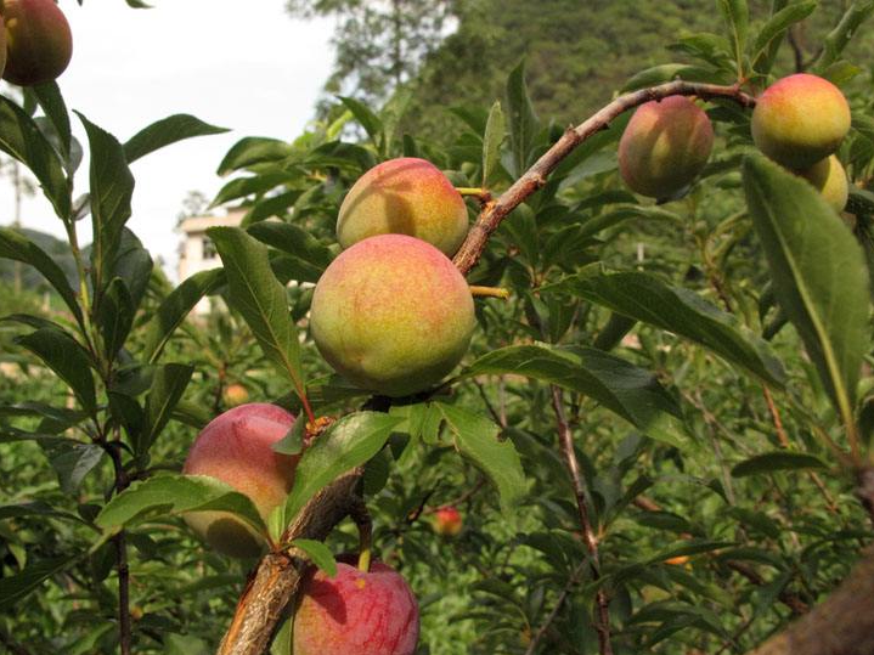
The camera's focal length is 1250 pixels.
[INFO] the unripe green plum at column 392, row 315 width estimate: 49 mm.
[INFO] the plum cluster at column 774, row 131 overall length: 96 mm.
[INFO] the fruit stem at column 364, row 535 length: 23 mm.
[INFO] the thick woody branch at column 568, row 147 depth from viewpoint: 422 mm.
[INFO] farther from lens, the green leaf at column 813, row 274 or the fruit stem at column 364, row 535: The fruit stem.
